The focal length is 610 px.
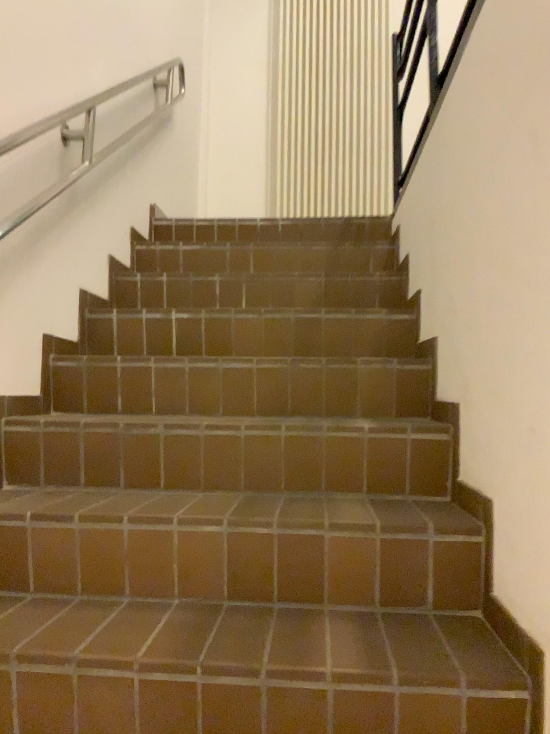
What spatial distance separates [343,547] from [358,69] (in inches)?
144

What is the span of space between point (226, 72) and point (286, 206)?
1.07 metres

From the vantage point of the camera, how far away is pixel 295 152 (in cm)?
414

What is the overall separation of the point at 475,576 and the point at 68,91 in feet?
6.01

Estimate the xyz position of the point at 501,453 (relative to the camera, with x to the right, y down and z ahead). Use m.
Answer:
(0.43, 0.18, 1.17)

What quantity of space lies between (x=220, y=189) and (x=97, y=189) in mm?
2051

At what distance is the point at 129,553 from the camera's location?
4.23 ft

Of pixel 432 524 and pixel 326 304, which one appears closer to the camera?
pixel 432 524

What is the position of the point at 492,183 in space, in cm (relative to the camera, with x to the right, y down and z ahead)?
(45, -36, 127)

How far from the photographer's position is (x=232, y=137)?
424cm

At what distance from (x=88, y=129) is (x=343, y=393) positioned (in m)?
1.26

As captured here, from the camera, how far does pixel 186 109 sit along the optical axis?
3625 mm

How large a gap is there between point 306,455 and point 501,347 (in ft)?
1.89

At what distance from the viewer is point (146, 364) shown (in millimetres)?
1875

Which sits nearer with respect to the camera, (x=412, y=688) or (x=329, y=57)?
(x=412, y=688)

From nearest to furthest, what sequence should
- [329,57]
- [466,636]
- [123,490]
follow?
1. [466,636]
2. [123,490]
3. [329,57]

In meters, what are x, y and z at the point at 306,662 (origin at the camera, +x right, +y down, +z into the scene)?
(0.05, 0.50, 1.01)

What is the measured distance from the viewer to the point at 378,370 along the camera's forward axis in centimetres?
180

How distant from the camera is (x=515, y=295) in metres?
1.04

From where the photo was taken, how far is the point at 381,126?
3.96 m

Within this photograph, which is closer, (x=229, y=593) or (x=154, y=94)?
(x=229, y=593)

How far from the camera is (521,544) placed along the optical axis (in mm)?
985

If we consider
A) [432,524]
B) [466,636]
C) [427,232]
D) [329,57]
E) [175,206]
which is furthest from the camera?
[329,57]
